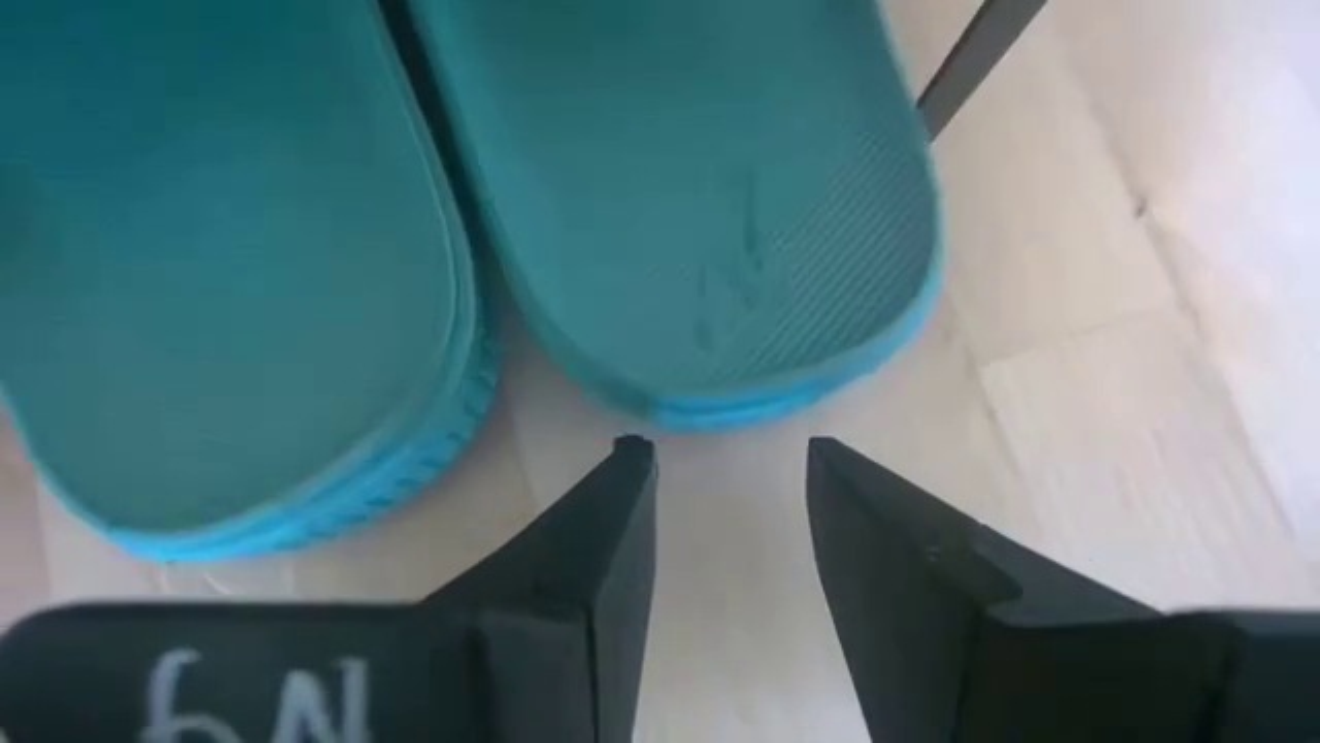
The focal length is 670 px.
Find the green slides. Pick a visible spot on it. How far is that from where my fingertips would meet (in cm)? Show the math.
Where the fingertips would meet: at (727, 485), depth ≈ 10.9 cm
Green slides: at (681, 207), depth ≈ 11.7 cm
Forward = object depth - fingertip depth = 11.7 - 10.9 = 0.8 cm
Right of the fingertips ≈ -0.7 cm
Down from the fingertips ≈ -4.7 cm
Total distance = √(forward² + right² + down²) = √(0.8² + (-0.7)² + (-4.7)²) = 4.8 cm
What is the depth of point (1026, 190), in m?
0.151
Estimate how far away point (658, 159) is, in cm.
11.8
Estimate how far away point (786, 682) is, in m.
0.128
